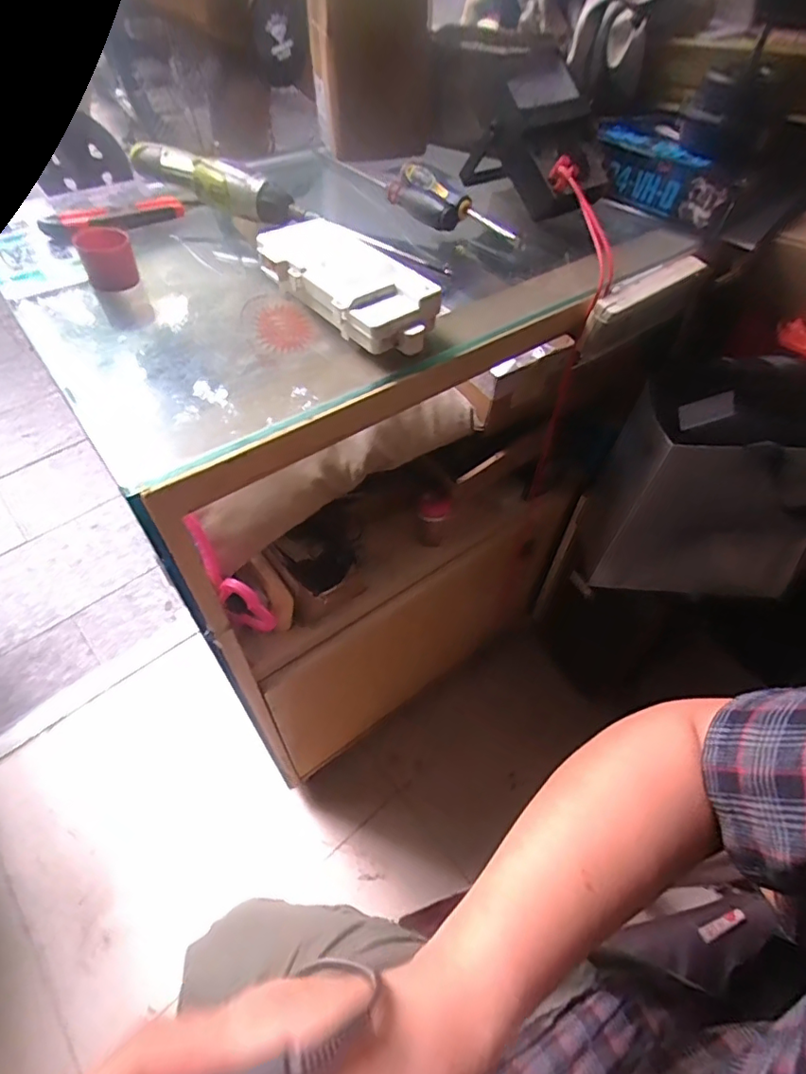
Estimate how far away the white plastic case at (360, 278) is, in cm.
47.0
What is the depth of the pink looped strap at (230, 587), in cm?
56.9
